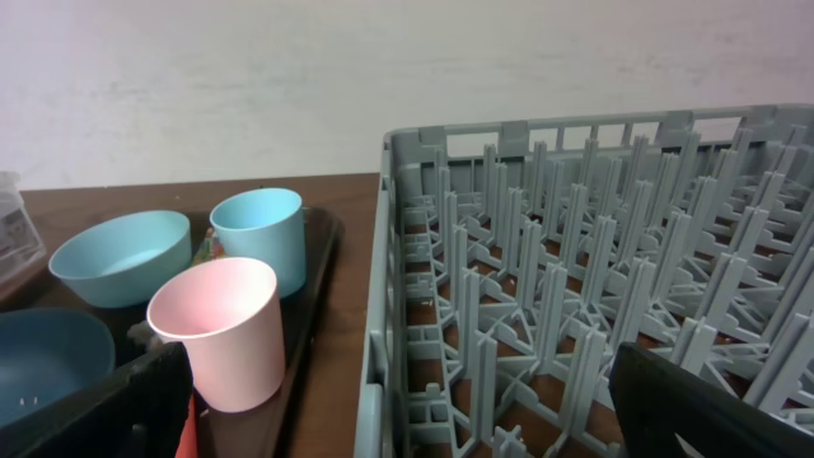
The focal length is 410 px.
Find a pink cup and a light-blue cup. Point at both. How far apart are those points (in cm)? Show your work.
Pink cup: at (213, 311), depth ≈ 29.1 cm
Light-blue cup: at (256, 234), depth ≈ 32.7 cm
Offset across the image ≈ 5.6 cm
Depth offset = 32.7 - 29.1 = 3.6 cm
Straight-line distance = sqrt(offset across the image^2 + depth offset^2) = sqrt(5.6^2 + 3.6^2) = 6.7 cm
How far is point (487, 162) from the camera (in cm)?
47.6
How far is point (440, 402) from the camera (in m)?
0.26
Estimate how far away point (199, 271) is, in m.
0.28
